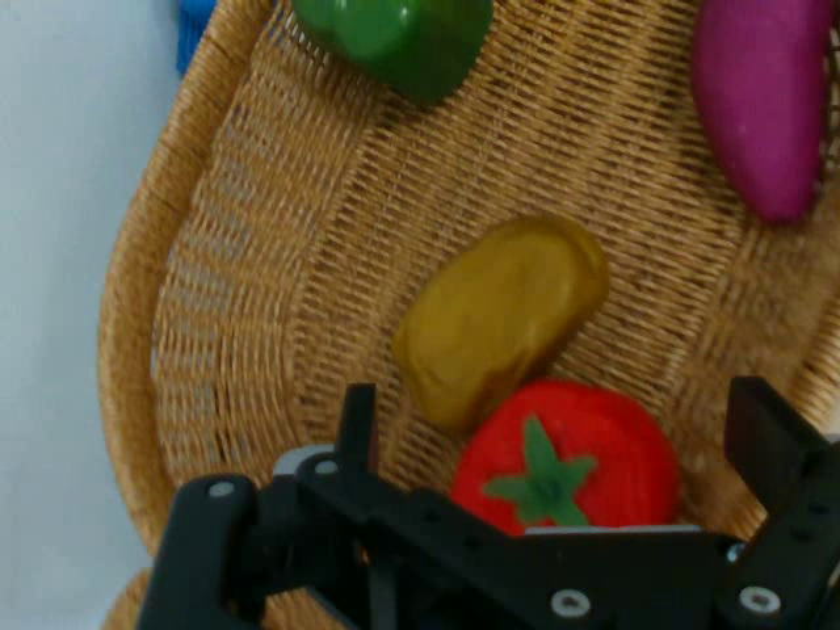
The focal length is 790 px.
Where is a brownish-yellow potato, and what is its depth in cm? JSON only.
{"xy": [500, 316], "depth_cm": 27.8}
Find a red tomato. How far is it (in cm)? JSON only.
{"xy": [571, 453], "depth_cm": 24.7}
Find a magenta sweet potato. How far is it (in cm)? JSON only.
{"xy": [765, 100], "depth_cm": 28.0}
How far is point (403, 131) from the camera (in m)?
0.344
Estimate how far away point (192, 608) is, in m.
0.102
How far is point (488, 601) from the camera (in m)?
0.099
